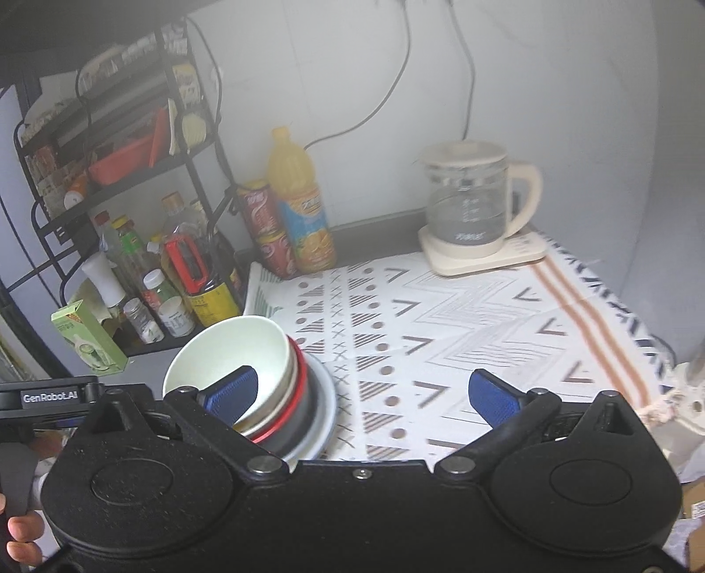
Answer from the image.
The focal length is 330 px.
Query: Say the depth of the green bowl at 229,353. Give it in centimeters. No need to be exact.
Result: 36 cm
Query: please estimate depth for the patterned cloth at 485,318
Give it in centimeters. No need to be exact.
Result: 45 cm
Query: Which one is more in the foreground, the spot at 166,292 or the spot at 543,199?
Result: the spot at 166,292
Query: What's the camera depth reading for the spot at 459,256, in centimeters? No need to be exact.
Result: 52 cm
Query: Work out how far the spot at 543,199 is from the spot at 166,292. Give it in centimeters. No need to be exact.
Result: 83 cm
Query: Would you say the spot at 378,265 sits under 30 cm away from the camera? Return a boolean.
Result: false
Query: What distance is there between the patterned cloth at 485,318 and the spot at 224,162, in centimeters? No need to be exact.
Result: 51 cm
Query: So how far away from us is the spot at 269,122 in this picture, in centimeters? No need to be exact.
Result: 51 cm
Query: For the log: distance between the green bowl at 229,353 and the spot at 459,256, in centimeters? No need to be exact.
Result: 38 cm
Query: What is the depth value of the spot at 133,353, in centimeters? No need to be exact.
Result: 53 cm
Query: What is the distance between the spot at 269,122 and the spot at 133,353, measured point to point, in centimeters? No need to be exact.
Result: 52 cm
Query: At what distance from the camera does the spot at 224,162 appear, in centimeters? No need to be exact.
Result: 53 cm
